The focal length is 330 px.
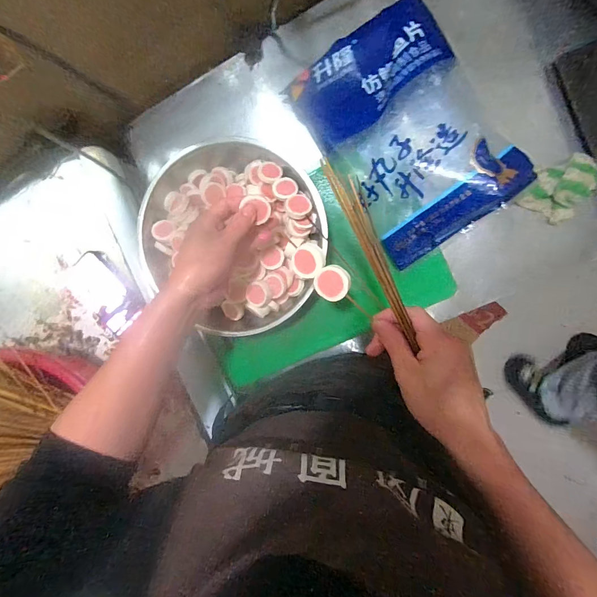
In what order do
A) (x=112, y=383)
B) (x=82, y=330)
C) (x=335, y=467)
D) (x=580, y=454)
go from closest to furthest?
(x=335, y=467) → (x=112, y=383) → (x=82, y=330) → (x=580, y=454)

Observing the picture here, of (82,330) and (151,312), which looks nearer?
(151,312)

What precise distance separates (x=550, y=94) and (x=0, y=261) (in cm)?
104.2

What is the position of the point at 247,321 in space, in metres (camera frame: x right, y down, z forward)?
(-0.094, 0.041, 0.584)

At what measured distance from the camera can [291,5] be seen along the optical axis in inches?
21.74

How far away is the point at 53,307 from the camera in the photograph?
62.1 centimetres

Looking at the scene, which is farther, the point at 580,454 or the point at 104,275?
the point at 580,454

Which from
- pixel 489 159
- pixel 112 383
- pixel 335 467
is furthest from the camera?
pixel 489 159

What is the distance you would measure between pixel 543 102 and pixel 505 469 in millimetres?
595

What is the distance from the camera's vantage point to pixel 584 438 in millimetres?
1322

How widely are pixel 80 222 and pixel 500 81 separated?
0.777m

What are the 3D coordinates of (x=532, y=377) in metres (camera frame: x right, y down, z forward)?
(0.870, 0.296, 1.290)

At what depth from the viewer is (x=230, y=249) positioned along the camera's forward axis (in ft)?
1.274

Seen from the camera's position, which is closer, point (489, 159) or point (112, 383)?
point (112, 383)

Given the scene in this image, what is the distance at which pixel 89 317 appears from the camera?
610mm

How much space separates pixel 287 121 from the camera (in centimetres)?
63.8

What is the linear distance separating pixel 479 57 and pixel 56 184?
774 millimetres

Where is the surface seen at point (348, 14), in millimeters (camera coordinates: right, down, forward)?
(83, -479, 551)

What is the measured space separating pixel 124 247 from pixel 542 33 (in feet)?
2.581

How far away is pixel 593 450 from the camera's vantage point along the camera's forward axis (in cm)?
132.4

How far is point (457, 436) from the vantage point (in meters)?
0.309

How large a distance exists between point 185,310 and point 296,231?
0.759ft

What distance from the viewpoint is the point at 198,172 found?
54.8cm
